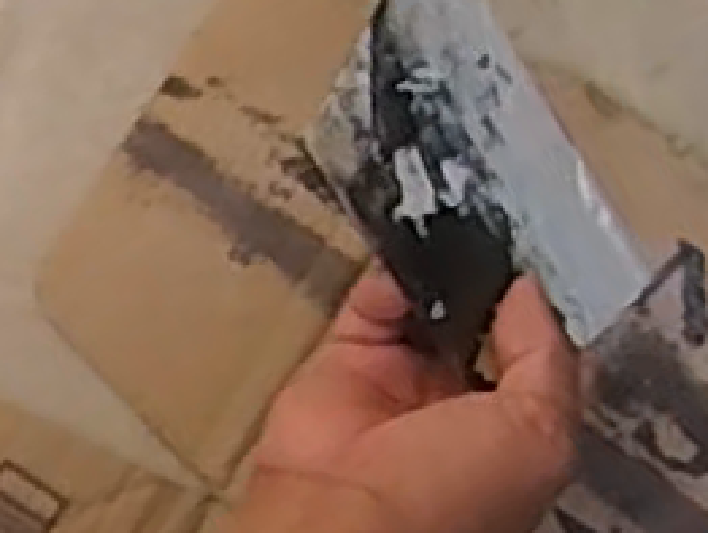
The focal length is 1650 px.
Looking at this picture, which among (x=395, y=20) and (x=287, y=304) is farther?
(x=287, y=304)

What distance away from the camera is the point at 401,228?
1.639ft

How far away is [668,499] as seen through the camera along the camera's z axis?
1.971 ft

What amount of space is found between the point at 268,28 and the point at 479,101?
122mm

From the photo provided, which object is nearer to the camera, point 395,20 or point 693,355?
point 395,20

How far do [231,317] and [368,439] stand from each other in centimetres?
12.9

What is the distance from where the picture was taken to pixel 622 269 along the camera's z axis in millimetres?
566

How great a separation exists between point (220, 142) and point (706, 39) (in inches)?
7.52

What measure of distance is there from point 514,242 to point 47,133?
0.186 meters

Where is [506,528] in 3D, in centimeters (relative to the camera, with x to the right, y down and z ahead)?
(4.5, 7.8, 49.4)

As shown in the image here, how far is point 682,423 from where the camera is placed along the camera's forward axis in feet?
1.993

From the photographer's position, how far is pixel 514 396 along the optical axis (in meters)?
0.493

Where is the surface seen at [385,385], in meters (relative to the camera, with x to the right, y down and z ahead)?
(0.010, 0.037, 0.521)

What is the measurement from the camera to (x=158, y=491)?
576mm

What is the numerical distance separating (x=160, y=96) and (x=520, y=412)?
0.202 m

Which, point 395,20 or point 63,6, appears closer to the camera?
point 395,20

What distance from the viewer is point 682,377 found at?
0.611 m

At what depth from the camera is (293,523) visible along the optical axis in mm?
461

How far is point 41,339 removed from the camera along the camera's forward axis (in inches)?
23.20

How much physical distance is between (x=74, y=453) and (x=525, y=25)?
0.235 meters

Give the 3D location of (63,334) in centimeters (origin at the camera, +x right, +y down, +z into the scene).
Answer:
(-10.5, 2.4, 58.9)
